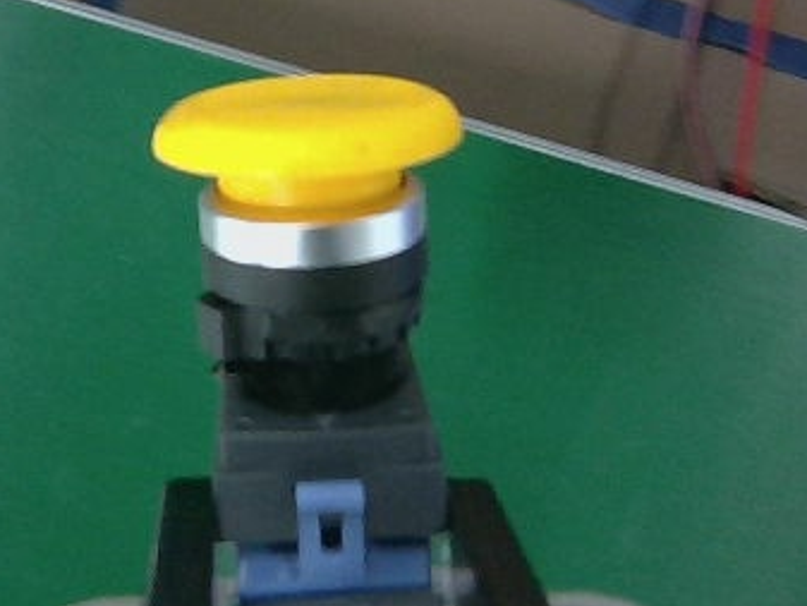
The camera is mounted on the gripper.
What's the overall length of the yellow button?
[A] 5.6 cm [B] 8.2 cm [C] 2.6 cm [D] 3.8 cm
D
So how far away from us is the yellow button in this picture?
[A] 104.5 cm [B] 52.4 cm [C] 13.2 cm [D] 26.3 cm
C
